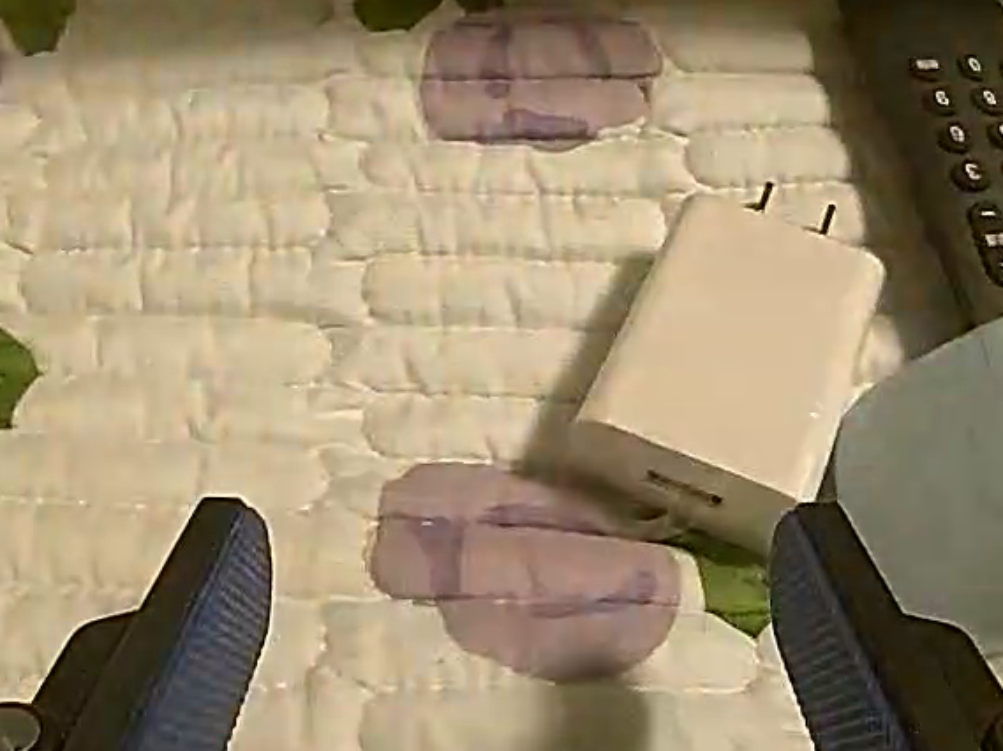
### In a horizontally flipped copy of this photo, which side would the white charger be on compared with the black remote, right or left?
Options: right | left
right

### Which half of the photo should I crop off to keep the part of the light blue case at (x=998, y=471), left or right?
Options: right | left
left

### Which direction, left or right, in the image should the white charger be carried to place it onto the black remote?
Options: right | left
right

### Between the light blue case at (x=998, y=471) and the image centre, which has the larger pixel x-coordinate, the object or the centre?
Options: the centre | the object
the object

